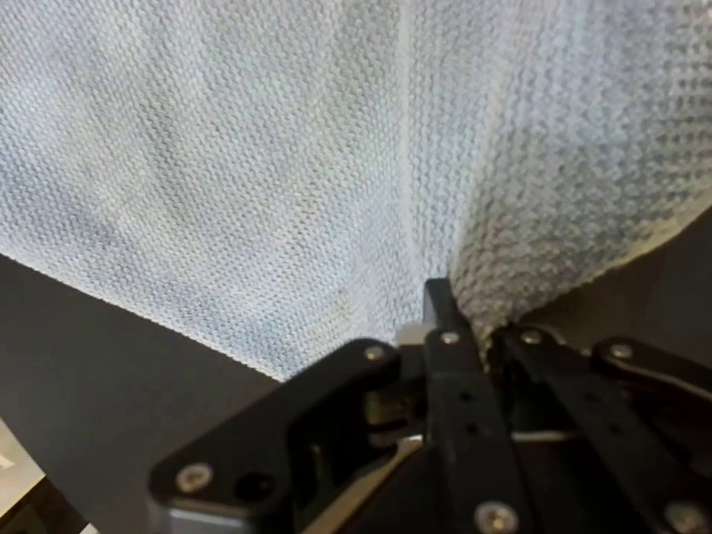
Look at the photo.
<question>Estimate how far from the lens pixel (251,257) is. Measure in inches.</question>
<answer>12.9in.</answer>
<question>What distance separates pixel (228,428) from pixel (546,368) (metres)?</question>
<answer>0.066m.</answer>
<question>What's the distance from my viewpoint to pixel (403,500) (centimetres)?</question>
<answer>8.3cm.</answer>
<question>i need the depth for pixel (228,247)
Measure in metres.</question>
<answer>0.328m.</answer>
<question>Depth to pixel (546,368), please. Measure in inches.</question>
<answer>4.5in.</answer>
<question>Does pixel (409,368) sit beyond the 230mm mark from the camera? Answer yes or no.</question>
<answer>No.</answer>
